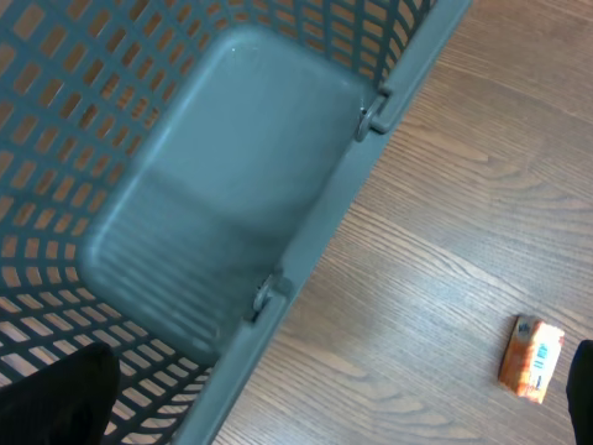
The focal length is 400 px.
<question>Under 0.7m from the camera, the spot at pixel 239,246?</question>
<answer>yes</answer>
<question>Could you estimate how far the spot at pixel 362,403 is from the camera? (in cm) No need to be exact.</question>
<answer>Measured from the camera, the spot at pixel 362,403 is 43cm away.</answer>
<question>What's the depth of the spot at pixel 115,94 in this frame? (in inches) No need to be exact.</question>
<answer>The distance from the camera to the spot at pixel 115,94 is 16in.</answer>
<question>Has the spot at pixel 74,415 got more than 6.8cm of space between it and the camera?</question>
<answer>yes</answer>
